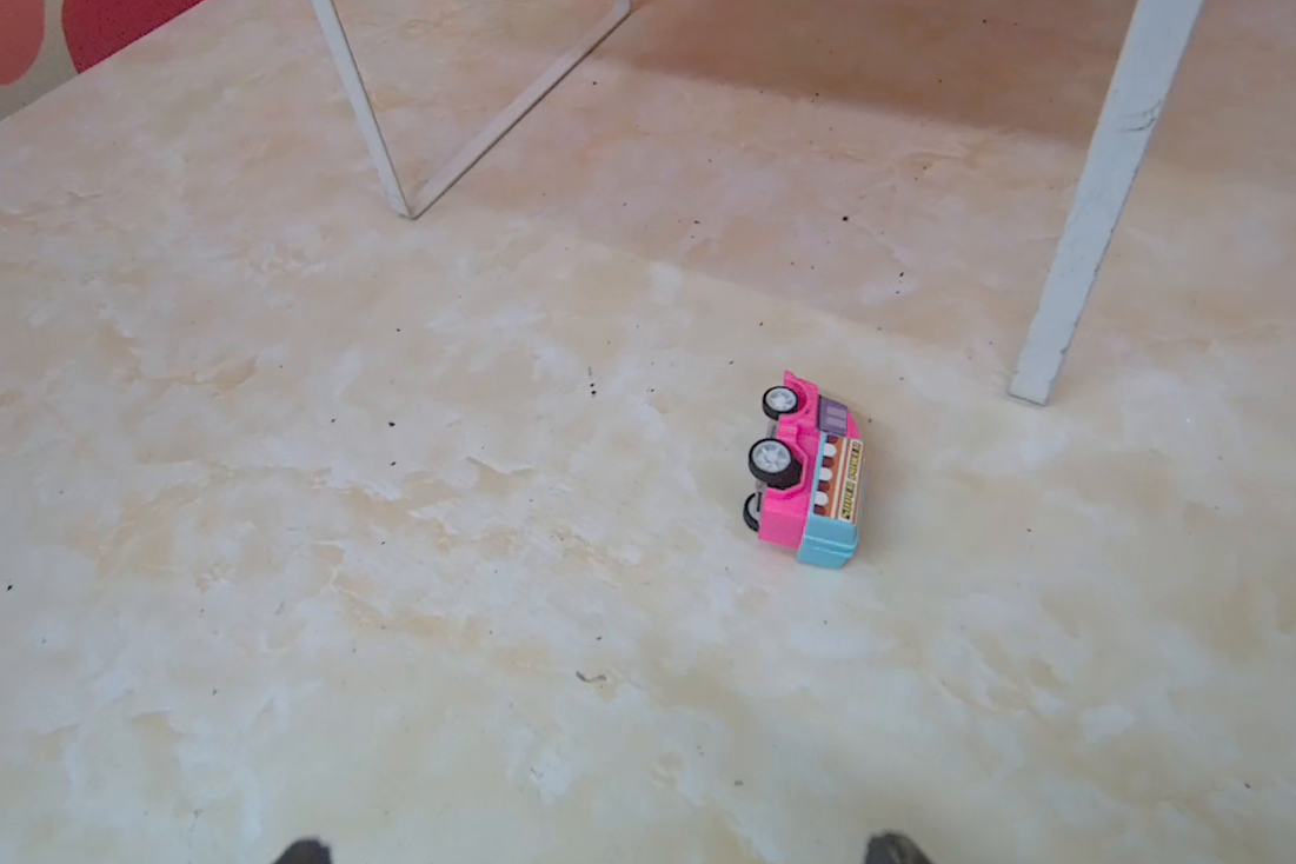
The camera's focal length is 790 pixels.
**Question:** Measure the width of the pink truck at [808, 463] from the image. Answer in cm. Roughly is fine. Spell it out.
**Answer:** Three centimetres

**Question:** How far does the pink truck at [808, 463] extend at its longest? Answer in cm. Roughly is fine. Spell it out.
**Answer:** Five centimetres

